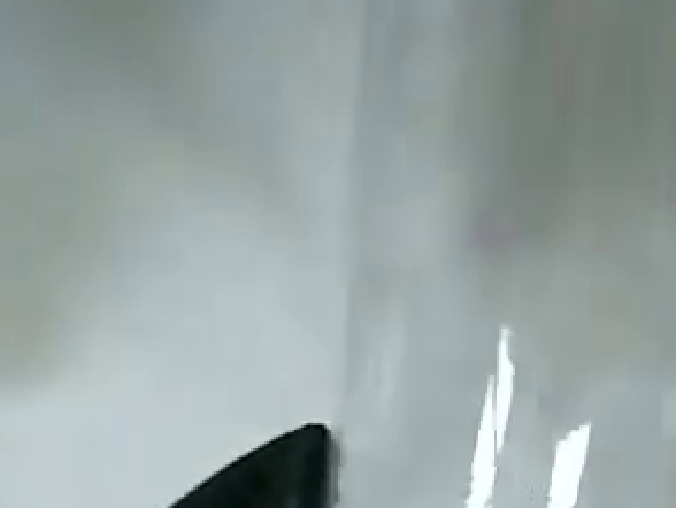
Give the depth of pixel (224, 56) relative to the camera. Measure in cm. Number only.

14.6

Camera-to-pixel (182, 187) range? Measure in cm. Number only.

15.9

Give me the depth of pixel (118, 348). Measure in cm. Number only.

18.0

